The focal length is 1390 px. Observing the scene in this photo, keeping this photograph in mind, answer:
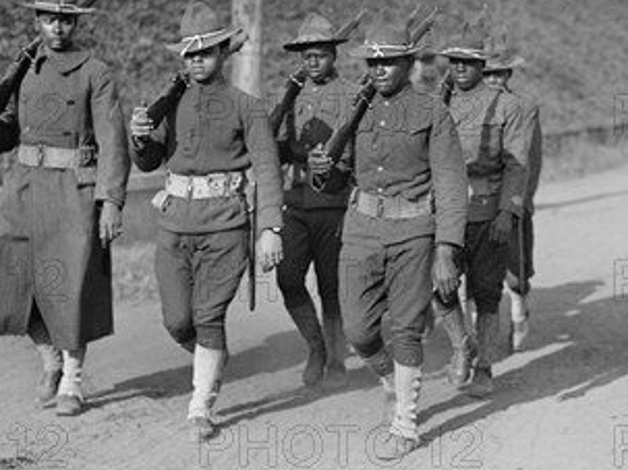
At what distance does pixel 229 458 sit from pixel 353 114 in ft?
6.38

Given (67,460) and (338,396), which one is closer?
(67,460)

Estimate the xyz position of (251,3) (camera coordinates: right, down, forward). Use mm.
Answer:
(-568, -2127, 12798)

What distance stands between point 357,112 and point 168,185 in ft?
3.62

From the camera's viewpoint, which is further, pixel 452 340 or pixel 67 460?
pixel 452 340

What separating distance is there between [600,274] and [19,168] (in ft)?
22.1

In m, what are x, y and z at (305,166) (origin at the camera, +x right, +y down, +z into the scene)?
(-0.05, -0.42, 8.48)

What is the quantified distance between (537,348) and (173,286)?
3.41 metres

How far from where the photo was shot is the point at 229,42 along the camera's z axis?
7.56 m

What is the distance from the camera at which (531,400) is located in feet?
27.8

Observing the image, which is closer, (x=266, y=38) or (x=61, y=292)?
(x=61, y=292)

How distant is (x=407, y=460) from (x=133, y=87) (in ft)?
31.0

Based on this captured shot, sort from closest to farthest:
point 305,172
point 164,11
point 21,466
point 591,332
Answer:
point 21,466 < point 305,172 < point 591,332 < point 164,11

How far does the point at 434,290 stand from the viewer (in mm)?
7887

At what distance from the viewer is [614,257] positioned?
14.0m

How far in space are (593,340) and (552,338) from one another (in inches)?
12.3

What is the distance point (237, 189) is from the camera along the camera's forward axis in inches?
298

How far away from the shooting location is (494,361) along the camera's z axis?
378 inches

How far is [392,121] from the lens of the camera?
743 cm

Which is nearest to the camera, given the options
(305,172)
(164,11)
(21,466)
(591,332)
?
(21,466)

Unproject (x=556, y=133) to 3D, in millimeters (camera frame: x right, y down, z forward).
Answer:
(4372, -1833, 24896)

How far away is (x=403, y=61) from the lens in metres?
7.44

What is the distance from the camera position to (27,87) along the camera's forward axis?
7.87 metres
